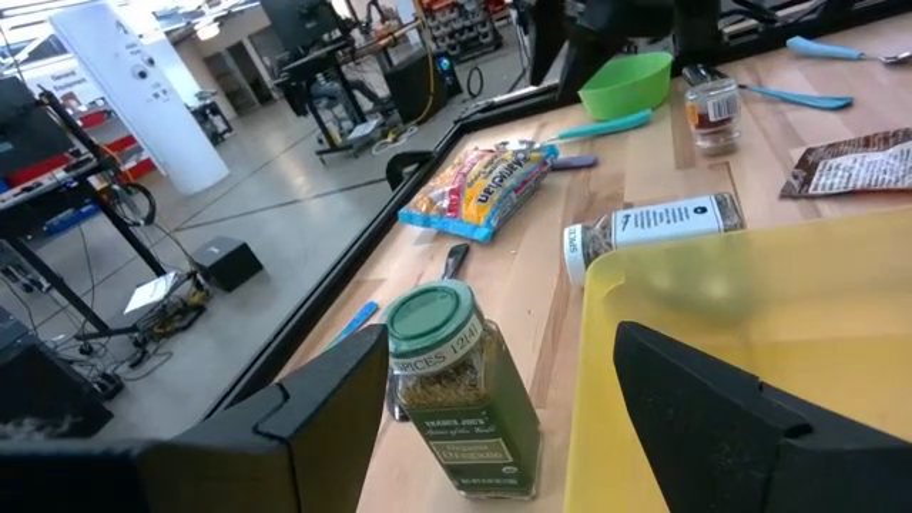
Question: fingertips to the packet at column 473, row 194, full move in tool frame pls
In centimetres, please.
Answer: 0.2 centimetres right, 3.7 centimetres down, 34.8 centimetres forward.

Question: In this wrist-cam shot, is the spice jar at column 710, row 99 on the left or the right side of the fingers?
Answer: Right.

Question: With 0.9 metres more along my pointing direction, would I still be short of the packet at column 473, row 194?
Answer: No.

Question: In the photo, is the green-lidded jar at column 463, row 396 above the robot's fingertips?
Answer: No.

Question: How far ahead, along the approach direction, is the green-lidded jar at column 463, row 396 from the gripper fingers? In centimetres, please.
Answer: Approx. 6.6 centimetres.

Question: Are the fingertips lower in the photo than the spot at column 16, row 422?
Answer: No.

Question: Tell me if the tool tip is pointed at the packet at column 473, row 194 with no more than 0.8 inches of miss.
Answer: No.

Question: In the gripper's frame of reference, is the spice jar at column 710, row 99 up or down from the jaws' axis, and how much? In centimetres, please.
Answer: 5.2 centimetres up.

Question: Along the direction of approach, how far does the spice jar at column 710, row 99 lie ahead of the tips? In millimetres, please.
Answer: Approx. 321 millimetres.

